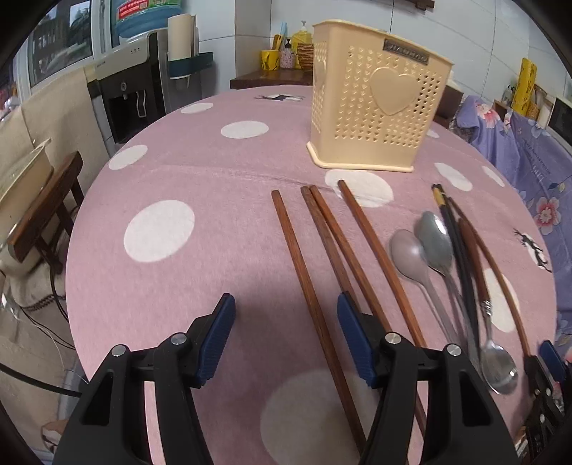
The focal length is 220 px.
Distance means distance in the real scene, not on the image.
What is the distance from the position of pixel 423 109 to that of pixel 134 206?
314 millimetres

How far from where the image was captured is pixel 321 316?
0.404 ft

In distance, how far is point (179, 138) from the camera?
0.271m

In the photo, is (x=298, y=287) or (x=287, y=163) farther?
(x=287, y=163)

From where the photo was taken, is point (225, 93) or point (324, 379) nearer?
point (324, 379)

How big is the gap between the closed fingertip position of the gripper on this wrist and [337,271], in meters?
0.038

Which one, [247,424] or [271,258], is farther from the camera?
[271,258]

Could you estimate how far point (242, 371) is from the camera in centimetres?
10.1

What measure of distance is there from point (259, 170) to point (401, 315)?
7.17 inches

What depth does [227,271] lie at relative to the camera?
0.141 m

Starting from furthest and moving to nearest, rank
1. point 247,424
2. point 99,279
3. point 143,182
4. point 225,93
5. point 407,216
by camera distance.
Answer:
point 225,93, point 143,182, point 407,216, point 99,279, point 247,424

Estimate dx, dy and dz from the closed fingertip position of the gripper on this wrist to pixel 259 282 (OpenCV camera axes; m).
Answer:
(-0.017, -0.008, 0.007)

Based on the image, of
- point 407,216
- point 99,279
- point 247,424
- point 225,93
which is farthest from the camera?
point 225,93

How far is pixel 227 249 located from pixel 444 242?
0.171 meters

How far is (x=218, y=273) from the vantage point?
5.50 inches

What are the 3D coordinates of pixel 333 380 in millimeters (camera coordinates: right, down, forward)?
(25, 76, 99)

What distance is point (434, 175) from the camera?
237 mm

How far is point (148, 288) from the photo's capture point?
128 mm

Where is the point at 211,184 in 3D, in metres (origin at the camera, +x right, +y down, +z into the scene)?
(-0.073, -0.054, 0.200)

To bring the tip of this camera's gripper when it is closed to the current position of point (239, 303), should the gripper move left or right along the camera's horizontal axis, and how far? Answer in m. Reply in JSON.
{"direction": "left", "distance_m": 0.028}

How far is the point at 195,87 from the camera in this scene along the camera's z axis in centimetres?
65.8

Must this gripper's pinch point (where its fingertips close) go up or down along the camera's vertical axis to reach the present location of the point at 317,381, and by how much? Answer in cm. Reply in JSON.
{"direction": "down", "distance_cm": 4.1}

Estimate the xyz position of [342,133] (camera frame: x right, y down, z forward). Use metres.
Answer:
(0.055, -0.105, 0.193)

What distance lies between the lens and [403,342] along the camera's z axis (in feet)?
0.223

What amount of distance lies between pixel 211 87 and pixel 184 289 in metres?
0.897

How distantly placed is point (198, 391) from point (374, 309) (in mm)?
114

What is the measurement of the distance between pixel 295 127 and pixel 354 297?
0.855ft
